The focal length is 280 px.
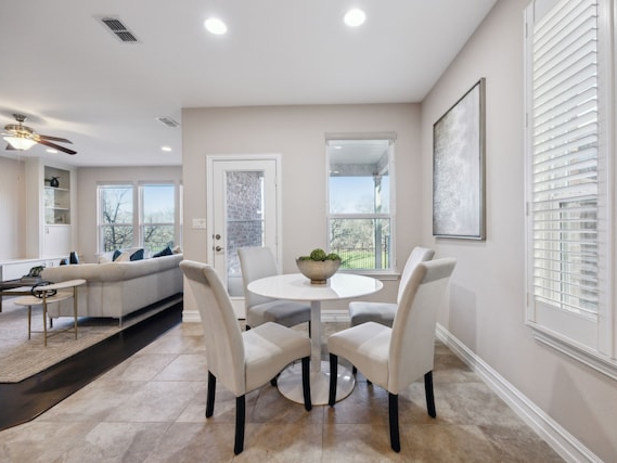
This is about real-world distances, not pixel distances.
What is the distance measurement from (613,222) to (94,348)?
3866 millimetres

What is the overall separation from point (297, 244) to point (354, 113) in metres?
1.73

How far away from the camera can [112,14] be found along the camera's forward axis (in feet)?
6.44

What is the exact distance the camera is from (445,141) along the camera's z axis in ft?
8.34

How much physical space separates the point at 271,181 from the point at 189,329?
1960mm

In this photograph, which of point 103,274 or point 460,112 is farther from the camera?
point 103,274

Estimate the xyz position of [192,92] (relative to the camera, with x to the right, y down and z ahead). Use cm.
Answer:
(-127, -153, 308)

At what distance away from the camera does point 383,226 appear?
133 inches

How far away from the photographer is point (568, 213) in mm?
1295

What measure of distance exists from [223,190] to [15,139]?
2.67 metres

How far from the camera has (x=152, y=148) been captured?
515cm

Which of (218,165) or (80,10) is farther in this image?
(218,165)

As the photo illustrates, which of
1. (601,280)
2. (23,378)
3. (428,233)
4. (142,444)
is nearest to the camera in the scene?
(601,280)

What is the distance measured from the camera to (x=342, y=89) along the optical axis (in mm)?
2952

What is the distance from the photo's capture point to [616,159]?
3.40 feet

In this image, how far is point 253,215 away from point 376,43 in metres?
2.20

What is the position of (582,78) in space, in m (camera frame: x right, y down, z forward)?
(1.20, -0.67, 1.16)

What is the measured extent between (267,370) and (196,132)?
3020mm

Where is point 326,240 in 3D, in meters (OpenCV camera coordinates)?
(0.23, 0.10, 3.35)

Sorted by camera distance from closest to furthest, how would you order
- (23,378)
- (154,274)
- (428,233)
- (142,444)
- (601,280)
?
(601,280) < (142,444) < (23,378) < (428,233) < (154,274)

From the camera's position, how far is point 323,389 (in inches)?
72.2

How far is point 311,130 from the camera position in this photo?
3.35 meters

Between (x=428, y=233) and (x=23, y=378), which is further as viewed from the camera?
(x=428, y=233)
